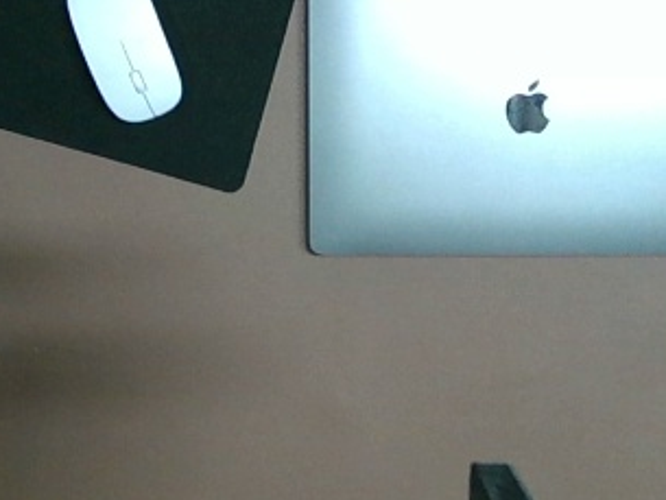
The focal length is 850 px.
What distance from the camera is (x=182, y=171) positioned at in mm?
600

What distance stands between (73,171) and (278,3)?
0.190 metres

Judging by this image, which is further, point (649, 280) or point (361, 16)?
point (649, 280)

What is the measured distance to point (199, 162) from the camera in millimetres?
599

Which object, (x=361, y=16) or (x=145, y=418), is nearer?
(x=361, y=16)

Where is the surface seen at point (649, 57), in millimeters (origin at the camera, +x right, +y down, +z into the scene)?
(219, -134, 590)

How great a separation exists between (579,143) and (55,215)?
0.377m

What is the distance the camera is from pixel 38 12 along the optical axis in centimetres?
57.3

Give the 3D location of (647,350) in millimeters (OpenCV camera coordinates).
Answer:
(226, 71, 636)

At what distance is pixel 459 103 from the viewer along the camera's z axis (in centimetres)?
59.1

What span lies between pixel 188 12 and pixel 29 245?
205 millimetres

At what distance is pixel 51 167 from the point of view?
1.954 ft

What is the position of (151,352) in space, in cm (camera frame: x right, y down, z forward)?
(-13.4, 7.4, 62.4)

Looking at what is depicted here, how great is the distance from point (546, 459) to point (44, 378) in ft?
1.229

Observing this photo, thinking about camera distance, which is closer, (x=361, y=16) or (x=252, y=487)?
(x=361, y=16)

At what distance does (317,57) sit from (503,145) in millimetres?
144

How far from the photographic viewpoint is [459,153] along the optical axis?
59.8cm

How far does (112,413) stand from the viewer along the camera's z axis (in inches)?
24.86

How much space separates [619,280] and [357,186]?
201 millimetres

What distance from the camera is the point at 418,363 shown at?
632mm

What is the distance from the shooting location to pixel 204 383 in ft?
2.066
